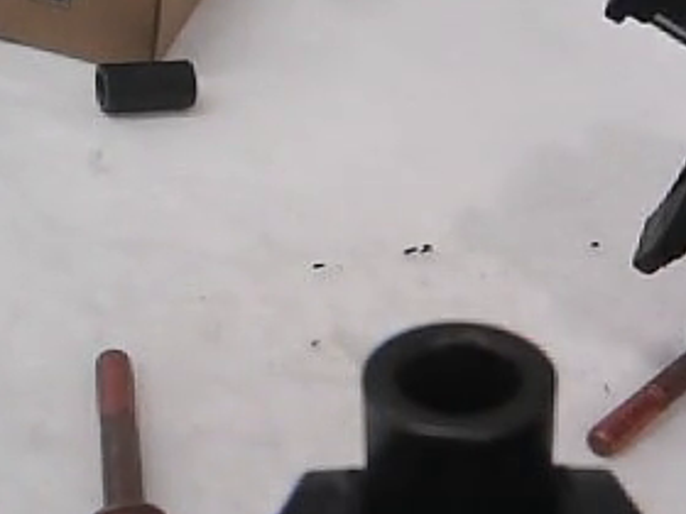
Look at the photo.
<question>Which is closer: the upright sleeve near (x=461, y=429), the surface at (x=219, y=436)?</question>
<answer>The upright sleeve near (x=461, y=429).</answer>
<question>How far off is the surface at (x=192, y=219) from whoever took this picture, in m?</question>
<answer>0.391 m.</answer>
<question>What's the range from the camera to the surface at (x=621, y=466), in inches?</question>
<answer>13.2 in.</answer>
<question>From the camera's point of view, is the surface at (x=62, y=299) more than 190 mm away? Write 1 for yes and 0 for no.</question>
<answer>1</answer>
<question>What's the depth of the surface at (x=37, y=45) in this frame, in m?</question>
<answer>0.452 m.</answer>
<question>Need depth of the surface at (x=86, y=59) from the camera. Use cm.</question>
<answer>45.2 cm.</answer>
